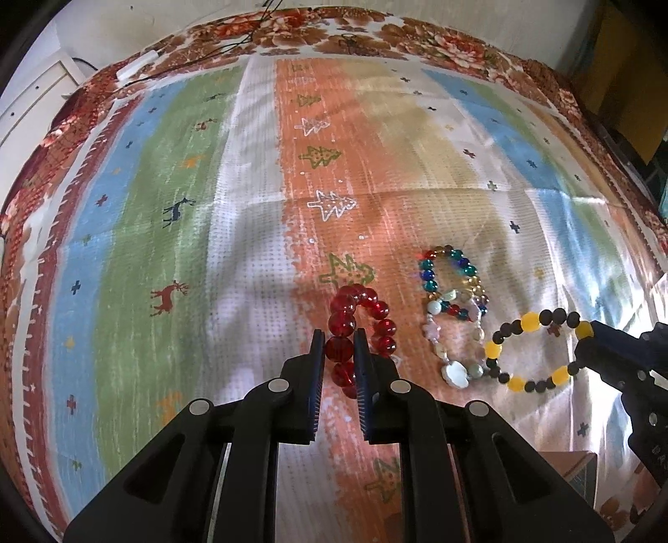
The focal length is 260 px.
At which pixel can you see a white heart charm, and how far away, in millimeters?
[454,369], 157 millimeters

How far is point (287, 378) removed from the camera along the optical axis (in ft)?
0.280

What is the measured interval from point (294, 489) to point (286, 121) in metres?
0.358

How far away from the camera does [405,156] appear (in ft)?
0.832

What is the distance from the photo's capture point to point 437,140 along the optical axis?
0.906 ft

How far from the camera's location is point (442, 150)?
26.7 cm

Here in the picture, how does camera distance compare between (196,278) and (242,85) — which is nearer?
(196,278)

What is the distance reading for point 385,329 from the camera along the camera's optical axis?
16.7 centimetres

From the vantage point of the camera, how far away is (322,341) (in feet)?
0.363

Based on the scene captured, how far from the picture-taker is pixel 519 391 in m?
0.154

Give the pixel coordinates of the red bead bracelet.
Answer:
(360,301)

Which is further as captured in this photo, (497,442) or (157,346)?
(157,346)

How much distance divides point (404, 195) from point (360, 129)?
114mm

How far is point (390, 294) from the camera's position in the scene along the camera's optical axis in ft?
0.612

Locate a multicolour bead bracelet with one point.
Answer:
(449, 275)

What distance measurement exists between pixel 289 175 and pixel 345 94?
0.201 meters

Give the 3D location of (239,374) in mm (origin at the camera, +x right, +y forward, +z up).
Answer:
(-64, 148, -63)

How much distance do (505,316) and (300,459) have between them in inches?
7.58

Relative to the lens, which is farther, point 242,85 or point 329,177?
point 242,85

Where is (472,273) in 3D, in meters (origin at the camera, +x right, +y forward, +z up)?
(0.114, 0.197, 0.002)
